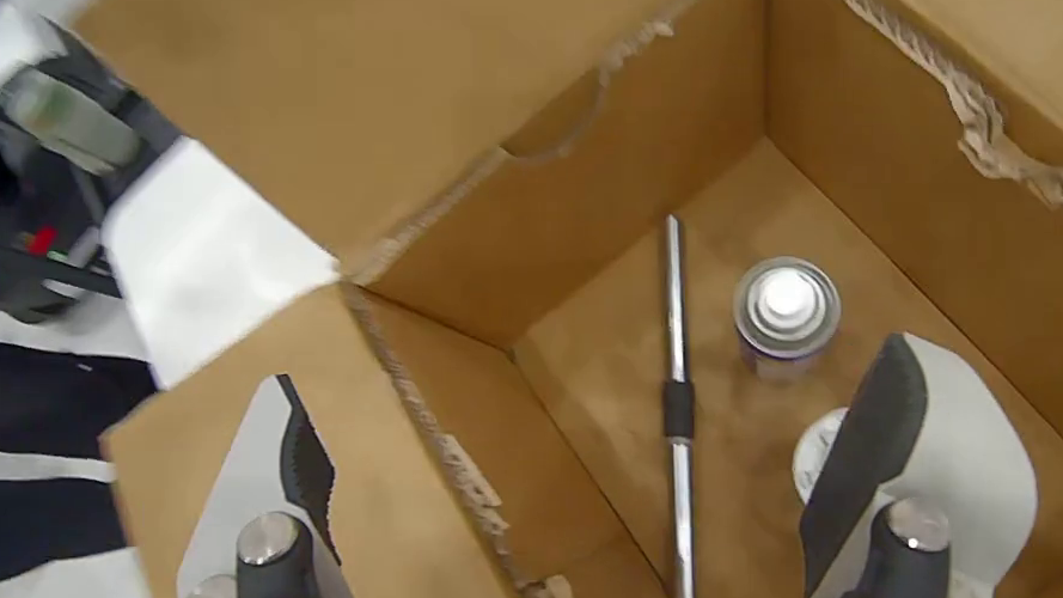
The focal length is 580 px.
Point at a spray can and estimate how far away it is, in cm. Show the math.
Position in the image: (784, 313)
Endpoints: (734, 318), (838, 318)
Size in pixels = 838 - 734 = 104 px
Actual size ≈ 4.5 cm
Distance = focal length * actual size / size in pixels = 580 * 4.5 / 104 = 25.1 cm
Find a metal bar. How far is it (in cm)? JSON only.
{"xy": [678, 416], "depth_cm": 33.1}
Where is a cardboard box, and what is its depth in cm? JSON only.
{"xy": [934, 189], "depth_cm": 24.4}
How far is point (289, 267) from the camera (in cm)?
45.7
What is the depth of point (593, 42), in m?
0.236
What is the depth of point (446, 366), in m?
0.281
